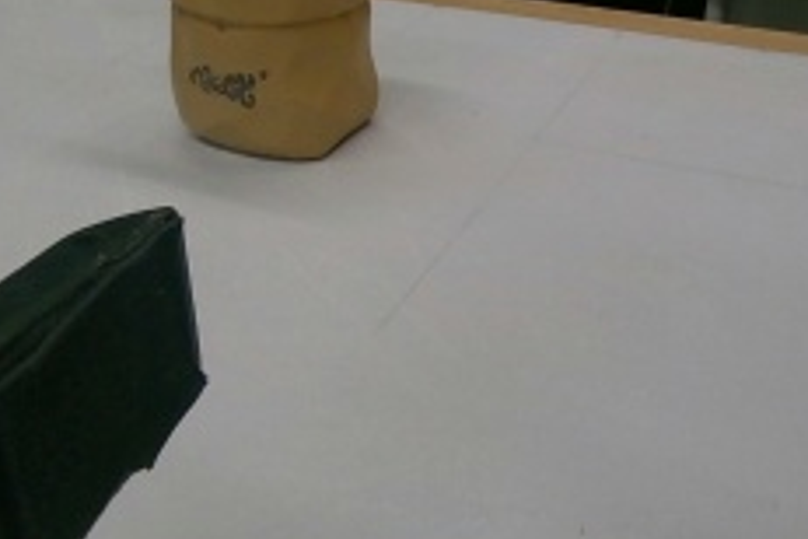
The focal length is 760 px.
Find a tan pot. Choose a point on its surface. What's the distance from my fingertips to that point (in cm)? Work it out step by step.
Where the fingertips would meet: at (562, 257), depth ≈ 11.2 cm
Tan pot: at (274, 64), depth ≈ 28.8 cm
Forward = object depth − fingertip depth = 28.8 − 11.2 = 17.6 cm
Right of the fingertips ≈ -9.5 cm
Down from the fingertips ≈ -6.3 cm
Distance = √(forward² + right² + down²) = √(17.6² + (-9.5)² + (-6.3)²) = 21.0 cm
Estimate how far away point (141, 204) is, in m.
0.283
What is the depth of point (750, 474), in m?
0.183
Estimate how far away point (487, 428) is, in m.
0.194
